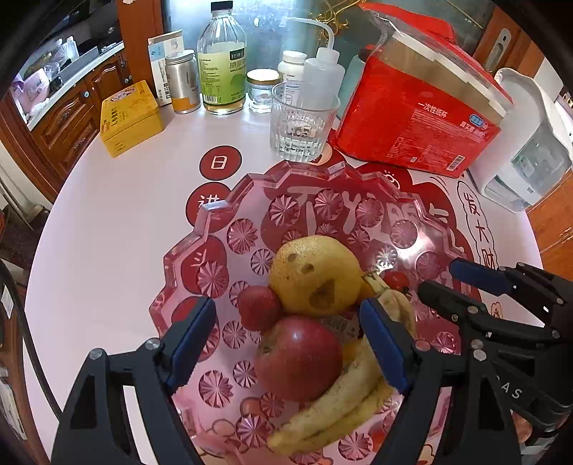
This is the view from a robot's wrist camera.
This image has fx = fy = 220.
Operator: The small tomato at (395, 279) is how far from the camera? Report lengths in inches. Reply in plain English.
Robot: 7.3 in or so.
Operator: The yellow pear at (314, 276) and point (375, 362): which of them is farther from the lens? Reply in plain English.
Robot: the yellow pear at (314, 276)
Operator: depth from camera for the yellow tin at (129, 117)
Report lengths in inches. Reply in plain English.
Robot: Its depth is about 9.1 in.
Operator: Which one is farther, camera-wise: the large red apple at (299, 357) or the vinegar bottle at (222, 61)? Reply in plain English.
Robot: the vinegar bottle
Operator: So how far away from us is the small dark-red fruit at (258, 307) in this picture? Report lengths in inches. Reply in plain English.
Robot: It's about 5.9 in away.
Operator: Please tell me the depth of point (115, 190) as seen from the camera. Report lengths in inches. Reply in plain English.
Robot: Depth: 9.1 in.
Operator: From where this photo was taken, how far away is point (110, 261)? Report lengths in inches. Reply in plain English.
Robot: The depth is 7.6 in.
